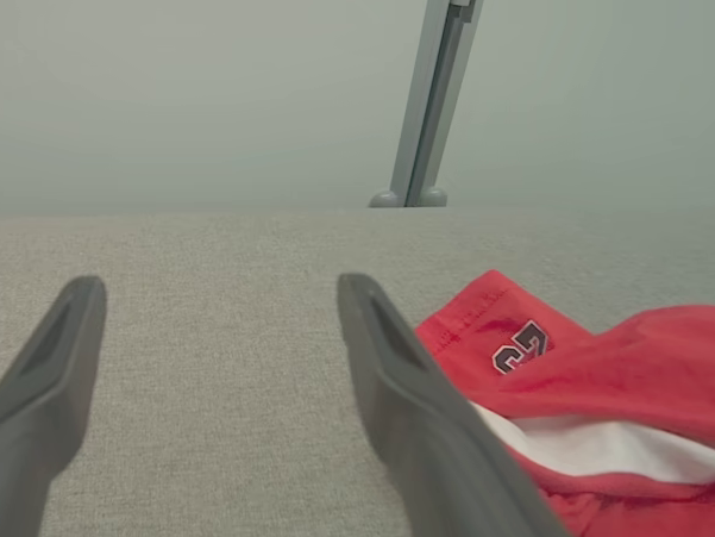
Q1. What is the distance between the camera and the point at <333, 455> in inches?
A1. 11.1 inches

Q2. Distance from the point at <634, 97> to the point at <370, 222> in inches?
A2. 22.6 inches

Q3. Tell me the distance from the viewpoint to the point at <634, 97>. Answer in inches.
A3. 35.0 inches

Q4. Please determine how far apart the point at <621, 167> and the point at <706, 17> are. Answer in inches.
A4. 8.6 inches

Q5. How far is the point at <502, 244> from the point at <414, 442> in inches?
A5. 16.9 inches

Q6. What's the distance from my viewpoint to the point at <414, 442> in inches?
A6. 3.1 inches

